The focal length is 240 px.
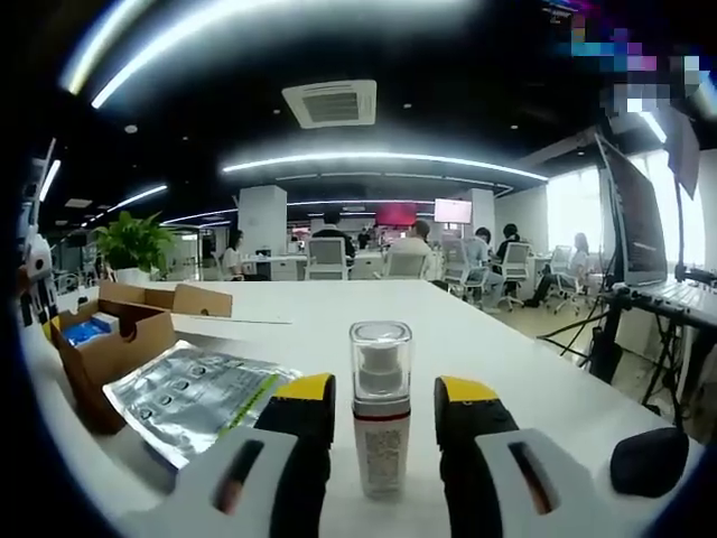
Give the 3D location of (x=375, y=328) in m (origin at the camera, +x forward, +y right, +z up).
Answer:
(0.106, -0.001, -0.025)

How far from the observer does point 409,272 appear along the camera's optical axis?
2.621 m

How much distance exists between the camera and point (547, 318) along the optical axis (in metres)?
2.505

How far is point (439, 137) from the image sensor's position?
300.9 centimetres

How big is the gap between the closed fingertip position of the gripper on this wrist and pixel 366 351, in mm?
43

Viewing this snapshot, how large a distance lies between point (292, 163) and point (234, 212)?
1985 mm

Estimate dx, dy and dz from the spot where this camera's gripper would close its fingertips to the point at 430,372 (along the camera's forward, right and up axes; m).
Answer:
(0.151, 0.057, -0.072)

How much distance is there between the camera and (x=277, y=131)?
2.579m

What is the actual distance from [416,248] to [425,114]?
174.1cm

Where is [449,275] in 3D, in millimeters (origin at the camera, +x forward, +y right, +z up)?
(3105, 978, -22)

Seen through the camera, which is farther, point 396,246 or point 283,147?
point 283,147

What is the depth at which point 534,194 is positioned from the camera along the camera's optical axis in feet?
13.475

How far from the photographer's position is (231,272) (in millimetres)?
2644

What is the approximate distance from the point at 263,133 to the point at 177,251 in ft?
11.563

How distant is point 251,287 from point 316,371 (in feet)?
2.543

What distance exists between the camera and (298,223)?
4.842 metres

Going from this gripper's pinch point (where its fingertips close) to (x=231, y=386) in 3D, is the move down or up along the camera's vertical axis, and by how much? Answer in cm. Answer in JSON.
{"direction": "down", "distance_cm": 2.2}

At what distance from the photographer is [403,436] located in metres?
0.091

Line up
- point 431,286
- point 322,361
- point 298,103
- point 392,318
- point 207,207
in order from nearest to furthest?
point 322,361 → point 392,318 → point 431,286 → point 298,103 → point 207,207

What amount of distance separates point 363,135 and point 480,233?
2163 mm

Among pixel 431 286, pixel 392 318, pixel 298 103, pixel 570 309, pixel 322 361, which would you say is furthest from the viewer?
pixel 570 309

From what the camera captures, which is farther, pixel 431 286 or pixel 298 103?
pixel 298 103

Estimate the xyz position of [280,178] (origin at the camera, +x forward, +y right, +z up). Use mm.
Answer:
(4545, -2118, 2068)

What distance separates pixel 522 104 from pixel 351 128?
2.278 m

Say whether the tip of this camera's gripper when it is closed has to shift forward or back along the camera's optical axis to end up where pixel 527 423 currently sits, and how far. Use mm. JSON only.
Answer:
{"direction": "forward", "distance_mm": 27}

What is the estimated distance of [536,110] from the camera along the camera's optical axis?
75.12 inches

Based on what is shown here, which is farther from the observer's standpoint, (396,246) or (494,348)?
(396,246)
